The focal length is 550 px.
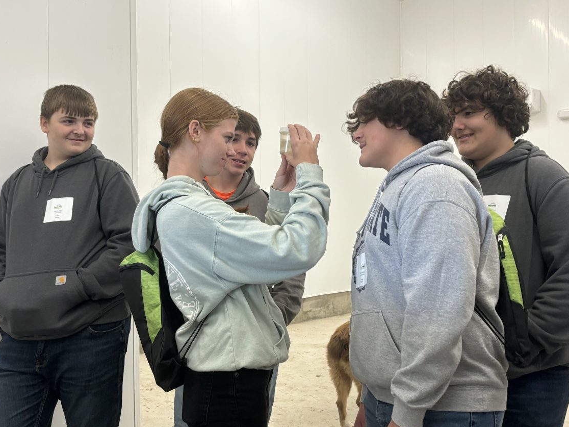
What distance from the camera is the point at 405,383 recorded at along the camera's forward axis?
1.14 metres

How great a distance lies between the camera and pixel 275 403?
3.83m

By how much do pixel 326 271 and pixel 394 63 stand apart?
3.37 metres

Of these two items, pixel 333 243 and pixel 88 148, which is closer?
pixel 88 148

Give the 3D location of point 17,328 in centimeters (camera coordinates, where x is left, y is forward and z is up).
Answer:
(93, 193, -40)

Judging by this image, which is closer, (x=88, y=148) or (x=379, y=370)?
(x=379, y=370)

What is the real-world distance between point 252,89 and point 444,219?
206 inches

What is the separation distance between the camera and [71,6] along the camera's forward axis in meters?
2.57

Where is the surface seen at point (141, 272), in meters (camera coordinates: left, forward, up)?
(0.35, 1.37, -0.15)

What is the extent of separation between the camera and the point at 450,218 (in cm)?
115

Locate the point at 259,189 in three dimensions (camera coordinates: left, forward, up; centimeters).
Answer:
(10, 229, 10)

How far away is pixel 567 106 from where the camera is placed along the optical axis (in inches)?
269

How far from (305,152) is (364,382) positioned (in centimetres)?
61

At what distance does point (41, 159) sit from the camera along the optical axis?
2.20m

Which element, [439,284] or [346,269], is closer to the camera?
[439,284]

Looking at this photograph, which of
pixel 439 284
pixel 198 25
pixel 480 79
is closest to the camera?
pixel 439 284

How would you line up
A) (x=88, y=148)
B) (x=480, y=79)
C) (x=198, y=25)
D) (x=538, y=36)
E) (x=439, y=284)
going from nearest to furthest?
(x=439, y=284), (x=480, y=79), (x=88, y=148), (x=198, y=25), (x=538, y=36)

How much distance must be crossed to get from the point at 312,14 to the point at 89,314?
5.74 metres

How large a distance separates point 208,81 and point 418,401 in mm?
5029

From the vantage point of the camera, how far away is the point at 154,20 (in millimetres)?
5270

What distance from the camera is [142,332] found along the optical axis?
1371mm

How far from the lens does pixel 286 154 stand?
159 cm

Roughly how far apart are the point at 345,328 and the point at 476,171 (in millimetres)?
1805
